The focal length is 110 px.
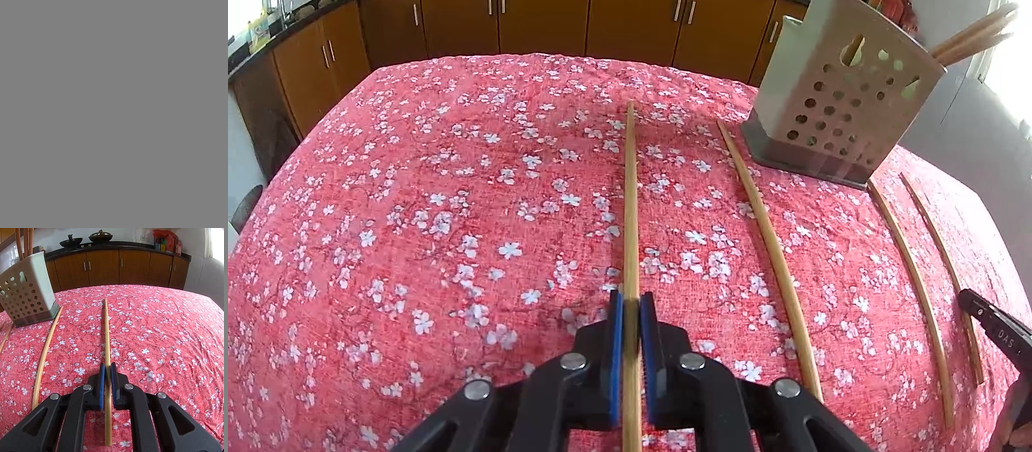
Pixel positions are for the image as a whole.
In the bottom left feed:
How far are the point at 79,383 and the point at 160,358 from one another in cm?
11.3

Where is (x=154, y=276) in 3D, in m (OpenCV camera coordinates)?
(0.612, -0.890, 1.217)

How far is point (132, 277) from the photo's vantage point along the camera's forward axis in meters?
1.206

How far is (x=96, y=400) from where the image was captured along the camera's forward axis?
0.065 m

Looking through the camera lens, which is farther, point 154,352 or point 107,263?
point 107,263

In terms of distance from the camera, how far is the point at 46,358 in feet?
0.456

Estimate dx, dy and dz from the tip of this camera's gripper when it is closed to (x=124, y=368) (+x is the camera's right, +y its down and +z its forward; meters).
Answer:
(0.021, 0.000, 0.002)

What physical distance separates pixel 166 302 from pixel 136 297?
8.4 cm

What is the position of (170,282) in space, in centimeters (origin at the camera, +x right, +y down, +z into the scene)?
(92.1, -88.7, 129.9)

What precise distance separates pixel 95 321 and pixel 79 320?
32mm

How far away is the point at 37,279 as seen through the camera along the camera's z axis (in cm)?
12.8

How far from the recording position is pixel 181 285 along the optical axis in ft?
4.395

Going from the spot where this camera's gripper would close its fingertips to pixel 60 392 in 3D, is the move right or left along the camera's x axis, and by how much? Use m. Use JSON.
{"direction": "left", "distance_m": 0.058}

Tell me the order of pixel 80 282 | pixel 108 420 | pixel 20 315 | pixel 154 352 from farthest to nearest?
pixel 80 282
pixel 20 315
pixel 154 352
pixel 108 420

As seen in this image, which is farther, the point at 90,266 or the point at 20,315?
the point at 90,266

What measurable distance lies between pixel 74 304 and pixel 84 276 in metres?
1.132

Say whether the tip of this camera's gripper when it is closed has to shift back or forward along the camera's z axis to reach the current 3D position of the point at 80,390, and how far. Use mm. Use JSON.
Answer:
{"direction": "back", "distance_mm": 60}

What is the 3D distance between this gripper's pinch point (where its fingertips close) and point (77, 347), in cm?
5.8

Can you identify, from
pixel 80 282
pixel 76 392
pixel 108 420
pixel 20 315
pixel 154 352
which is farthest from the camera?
pixel 80 282

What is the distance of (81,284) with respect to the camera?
46.33 inches

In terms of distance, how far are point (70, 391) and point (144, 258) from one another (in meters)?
1.482

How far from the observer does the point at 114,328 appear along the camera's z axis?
179 millimetres

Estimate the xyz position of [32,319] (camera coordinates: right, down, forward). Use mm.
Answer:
(-178, -46, 187)

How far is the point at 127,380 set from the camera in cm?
8.8

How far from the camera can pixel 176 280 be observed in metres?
1.274

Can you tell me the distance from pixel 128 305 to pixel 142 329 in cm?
7.6

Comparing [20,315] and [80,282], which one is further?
[80,282]
